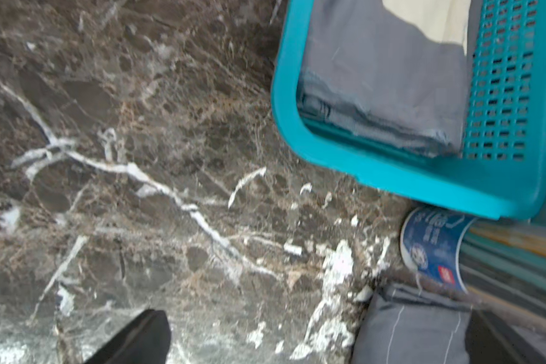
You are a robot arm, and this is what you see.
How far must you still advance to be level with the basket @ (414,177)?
Estimated 11.7 centimeters.
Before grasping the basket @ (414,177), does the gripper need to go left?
nope
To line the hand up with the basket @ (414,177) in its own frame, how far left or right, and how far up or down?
It's 6.4 centimeters right and 2.6 centimeters down in the gripper's frame.
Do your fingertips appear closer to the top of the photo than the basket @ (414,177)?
Nope.
